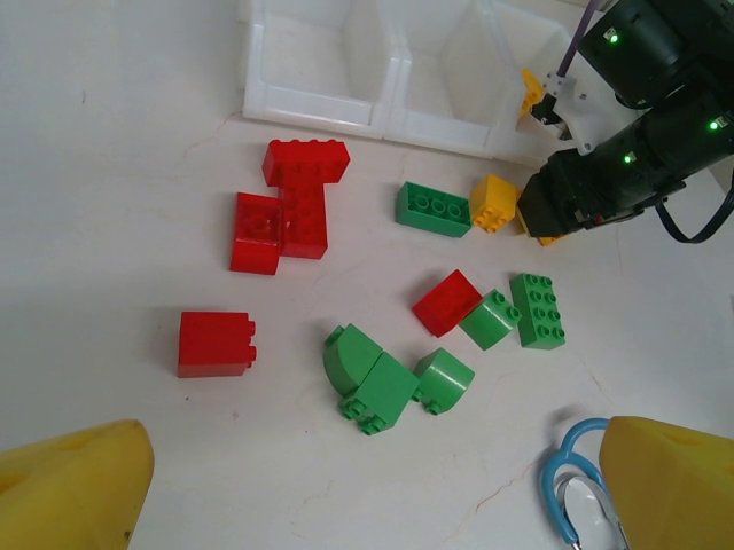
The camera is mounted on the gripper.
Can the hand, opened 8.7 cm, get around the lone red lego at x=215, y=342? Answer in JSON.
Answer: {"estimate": true}
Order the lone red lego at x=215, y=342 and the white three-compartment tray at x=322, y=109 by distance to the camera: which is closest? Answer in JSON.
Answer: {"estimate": "lone red lego"}
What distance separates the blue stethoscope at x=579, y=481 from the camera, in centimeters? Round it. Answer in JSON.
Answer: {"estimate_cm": 35}
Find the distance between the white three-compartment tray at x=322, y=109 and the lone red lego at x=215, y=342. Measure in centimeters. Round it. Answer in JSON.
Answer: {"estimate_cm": 21}
